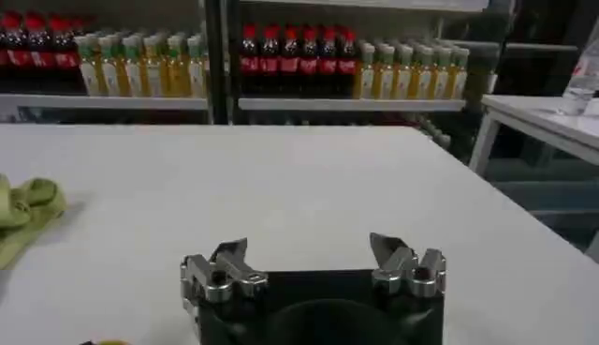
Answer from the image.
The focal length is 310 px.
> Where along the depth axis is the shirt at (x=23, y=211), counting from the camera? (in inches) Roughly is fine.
about 13 in
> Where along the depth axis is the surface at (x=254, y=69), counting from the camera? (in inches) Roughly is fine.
about 44 in
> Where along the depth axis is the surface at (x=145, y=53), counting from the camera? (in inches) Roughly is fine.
about 43 in
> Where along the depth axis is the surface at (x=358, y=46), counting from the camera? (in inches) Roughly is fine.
about 46 in
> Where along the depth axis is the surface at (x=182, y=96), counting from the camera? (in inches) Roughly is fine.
about 45 in
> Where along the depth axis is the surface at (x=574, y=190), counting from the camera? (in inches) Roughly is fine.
about 79 in
